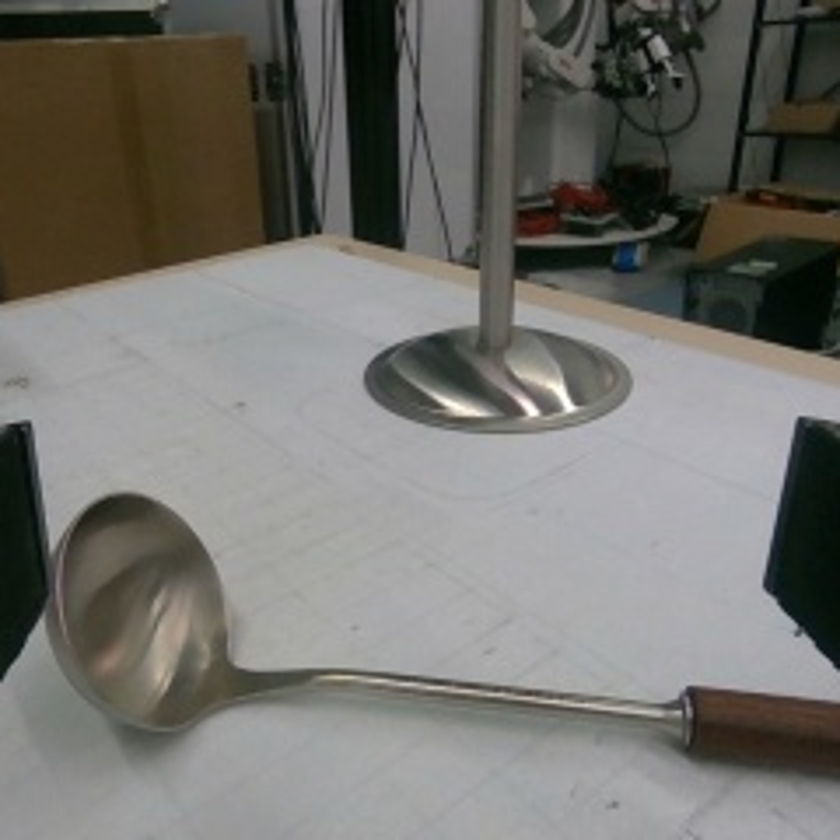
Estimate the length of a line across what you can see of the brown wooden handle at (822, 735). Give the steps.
Actual size ≈ 1.6 cm
Edges: (818, 769), (827, 703)
Apparent size = √((827 - 818)² + (769 - 703)²) = 67 px
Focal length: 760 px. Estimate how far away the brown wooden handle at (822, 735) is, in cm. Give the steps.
Distance = focal length × actual size / apparent size = 760 × 1.6 / 67 = 18.1 cm
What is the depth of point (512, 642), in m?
0.238
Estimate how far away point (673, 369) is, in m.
0.420
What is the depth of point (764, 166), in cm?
306.9
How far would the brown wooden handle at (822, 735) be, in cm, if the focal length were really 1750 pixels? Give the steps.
Distance = focal length × actual size / apparent size = 1750 × 1.6 / 67 = 41.8 cm
